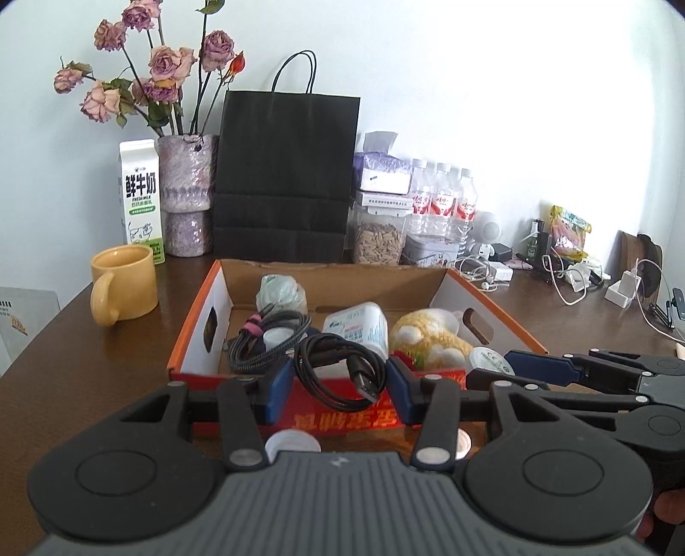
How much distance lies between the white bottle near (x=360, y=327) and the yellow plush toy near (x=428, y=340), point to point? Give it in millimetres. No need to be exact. It comes to 74 millimetres.
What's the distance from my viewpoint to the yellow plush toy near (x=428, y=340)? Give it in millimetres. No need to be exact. Close to 305 millimetres.
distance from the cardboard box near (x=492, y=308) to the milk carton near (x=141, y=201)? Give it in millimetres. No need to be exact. Roughly 575 millimetres.
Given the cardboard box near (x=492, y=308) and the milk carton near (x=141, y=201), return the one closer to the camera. The nearer one is the cardboard box.
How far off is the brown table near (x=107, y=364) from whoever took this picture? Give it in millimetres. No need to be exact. The camera is 274 millimetres from the brown table near (x=107, y=364).
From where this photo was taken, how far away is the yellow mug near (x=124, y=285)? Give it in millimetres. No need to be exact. Roughly 336 millimetres from the viewpoint.
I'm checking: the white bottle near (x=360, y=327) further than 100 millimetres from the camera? yep
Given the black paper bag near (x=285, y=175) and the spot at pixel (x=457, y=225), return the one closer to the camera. The black paper bag near (x=285, y=175), it seems.
